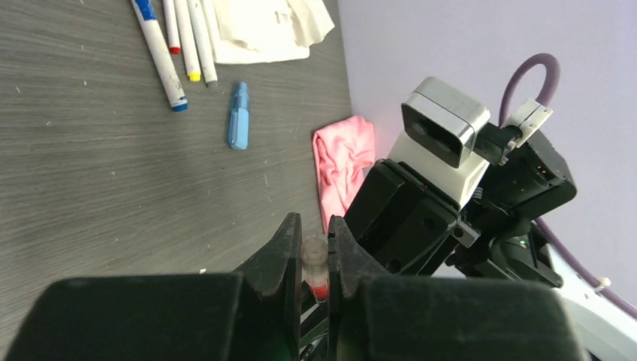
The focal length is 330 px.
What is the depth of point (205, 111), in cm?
35.1
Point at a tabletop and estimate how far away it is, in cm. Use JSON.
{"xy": [113, 188], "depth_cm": 25.8}
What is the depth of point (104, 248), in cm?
24.8
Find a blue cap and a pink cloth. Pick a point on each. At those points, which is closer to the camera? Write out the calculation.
Blue cap: at (239, 114), depth ≈ 38.4 cm
Pink cloth: at (342, 162), depth ≈ 62.1 cm
Compare the depths: 38.4 < 62.1
Answer: blue cap
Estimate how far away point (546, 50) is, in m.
0.62
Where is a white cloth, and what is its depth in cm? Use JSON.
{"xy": [263, 30], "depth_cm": 42.5}
